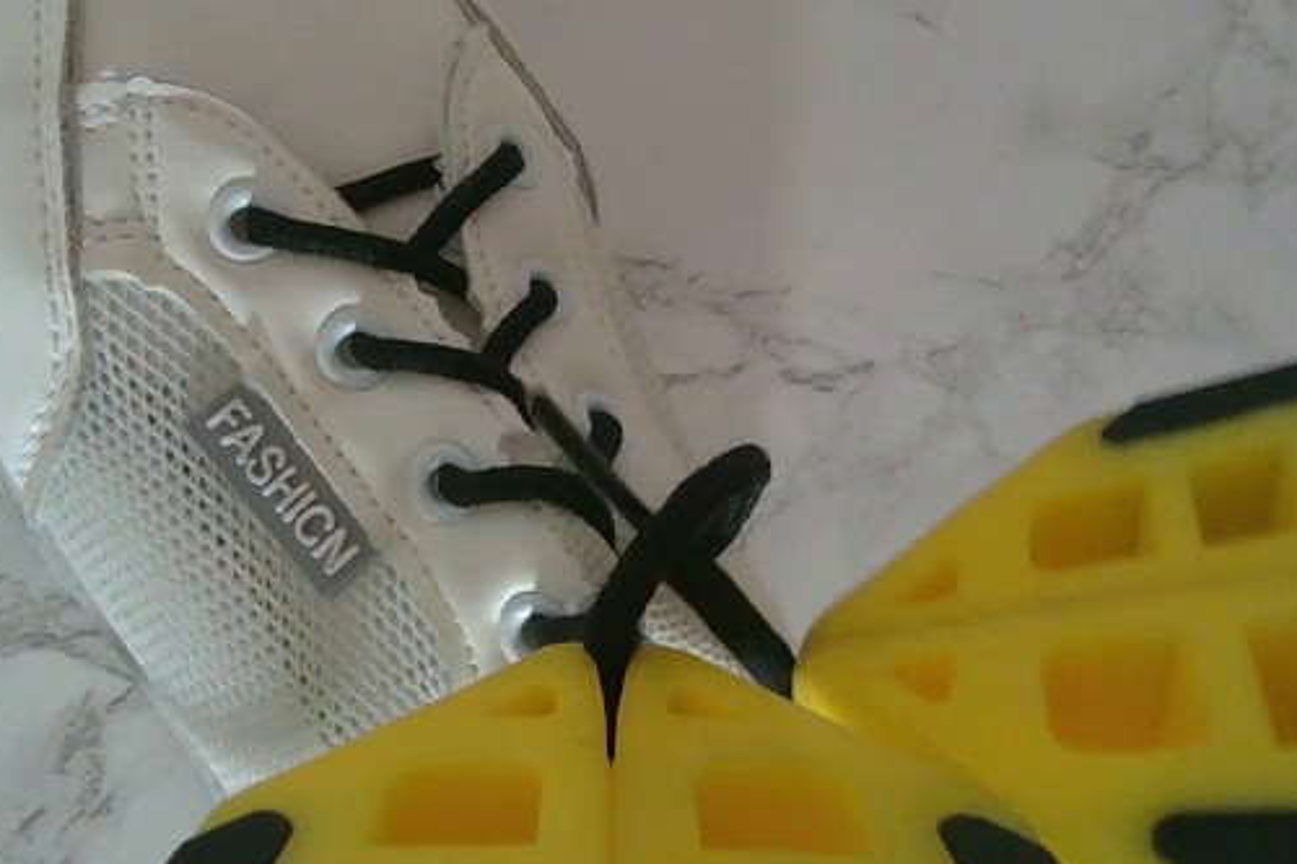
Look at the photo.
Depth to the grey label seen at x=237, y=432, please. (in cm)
The camera is 11.9 centimeters from the grey label seen at x=237, y=432.
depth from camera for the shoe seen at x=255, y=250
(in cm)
The camera is 12.0 centimeters from the shoe seen at x=255, y=250.
